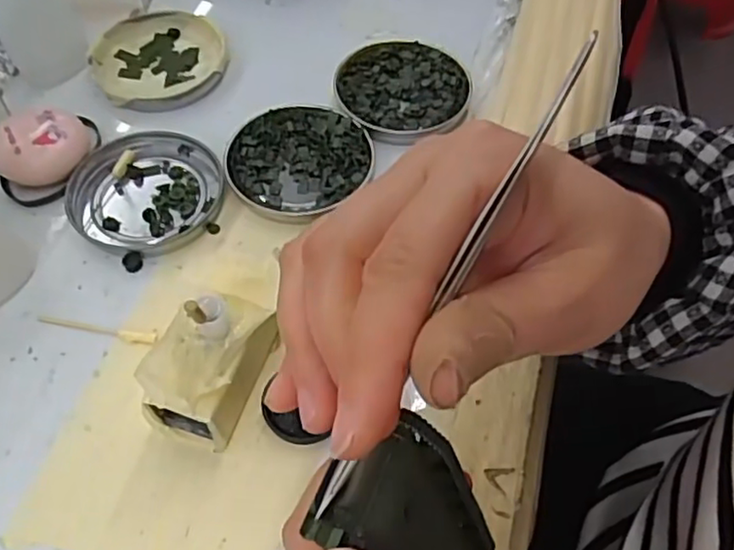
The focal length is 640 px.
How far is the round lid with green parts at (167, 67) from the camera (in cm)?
39.2
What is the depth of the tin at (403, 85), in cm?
37.9
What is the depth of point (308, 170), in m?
0.344
